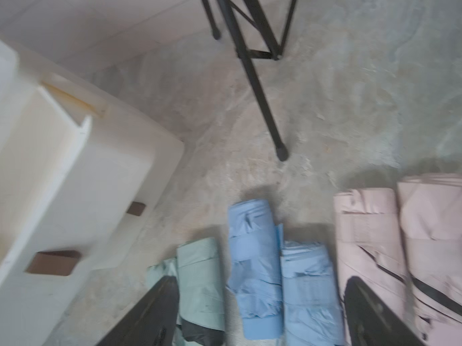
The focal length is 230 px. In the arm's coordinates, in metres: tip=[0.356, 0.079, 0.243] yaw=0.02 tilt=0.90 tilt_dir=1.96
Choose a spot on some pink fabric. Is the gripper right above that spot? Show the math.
Pink fabric: at (446, 219)
Going straight down, the gripper lands at: (332, 260)
Error right in the image ~ 0.119 m
Error up in the image ~ 0.040 m
Image right, in the arm's axes = (cos(yaw), sin(yaw)) = (cos(0.02), sin(0.02)) = (1.000, 0.020)
Image up, in the arm's axes = (-sin(yaw), cos(yaw)) = (-0.020, 1.000)
Move = error right * image right + error up * image up = 0.119 * (1.000, 0.020) + 0.040 * (-0.020, 1.000) = (0.118, 0.042) m
Target = tip + move = (0.356, 0.079) + (0.118, 0.042) = (0.474, 0.121) m
Length of the move = sqrt(0.118**2 + 0.042**2) = 0.125 m
Lined up (within 0.02 m)? 0.125 >= 0.02, so no
